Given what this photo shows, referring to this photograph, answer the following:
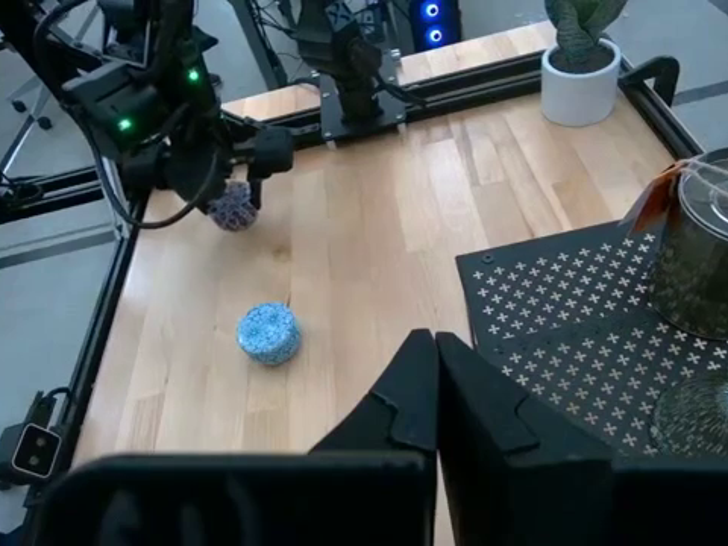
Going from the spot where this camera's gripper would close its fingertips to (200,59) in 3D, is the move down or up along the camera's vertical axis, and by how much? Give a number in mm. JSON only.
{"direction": "up", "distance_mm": 225}

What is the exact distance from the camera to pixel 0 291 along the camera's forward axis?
2.060m

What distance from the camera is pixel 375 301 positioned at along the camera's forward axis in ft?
1.784

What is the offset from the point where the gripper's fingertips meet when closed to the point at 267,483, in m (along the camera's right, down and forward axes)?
(-0.023, -0.003, -0.074)

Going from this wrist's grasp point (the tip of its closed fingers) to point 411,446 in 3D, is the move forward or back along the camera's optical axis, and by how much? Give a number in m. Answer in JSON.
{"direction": "back", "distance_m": 0.048}

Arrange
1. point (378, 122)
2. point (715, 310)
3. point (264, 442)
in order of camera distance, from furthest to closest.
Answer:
1. point (378, 122)
2. point (264, 442)
3. point (715, 310)

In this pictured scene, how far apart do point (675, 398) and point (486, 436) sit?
0.893ft

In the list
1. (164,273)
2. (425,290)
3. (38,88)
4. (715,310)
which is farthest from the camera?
(38,88)

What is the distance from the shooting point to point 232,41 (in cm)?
291.4

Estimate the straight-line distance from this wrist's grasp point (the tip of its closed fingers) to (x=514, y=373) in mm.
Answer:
223

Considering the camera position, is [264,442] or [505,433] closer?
[505,433]

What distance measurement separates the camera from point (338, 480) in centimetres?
3.4

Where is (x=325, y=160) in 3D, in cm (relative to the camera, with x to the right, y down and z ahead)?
(-5.5, -16.5, 72.2)

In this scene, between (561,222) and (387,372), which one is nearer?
(387,372)

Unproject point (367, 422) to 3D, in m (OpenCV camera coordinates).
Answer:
(0.001, 0.020, 0.066)

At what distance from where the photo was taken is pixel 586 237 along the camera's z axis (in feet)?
1.186

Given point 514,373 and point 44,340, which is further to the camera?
point 44,340

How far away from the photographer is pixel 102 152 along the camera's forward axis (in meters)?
0.483

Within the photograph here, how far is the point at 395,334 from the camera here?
0.512 metres

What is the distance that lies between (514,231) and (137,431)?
1.507 ft

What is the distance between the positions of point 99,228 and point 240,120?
1.742 m

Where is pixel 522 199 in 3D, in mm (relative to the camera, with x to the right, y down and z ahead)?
(191, -89, 581)

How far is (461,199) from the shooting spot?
606 millimetres

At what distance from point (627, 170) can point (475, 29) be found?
7.138 ft

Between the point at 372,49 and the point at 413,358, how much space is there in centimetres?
63.9

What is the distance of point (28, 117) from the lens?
116.20 inches

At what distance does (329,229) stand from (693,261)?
0.435 m
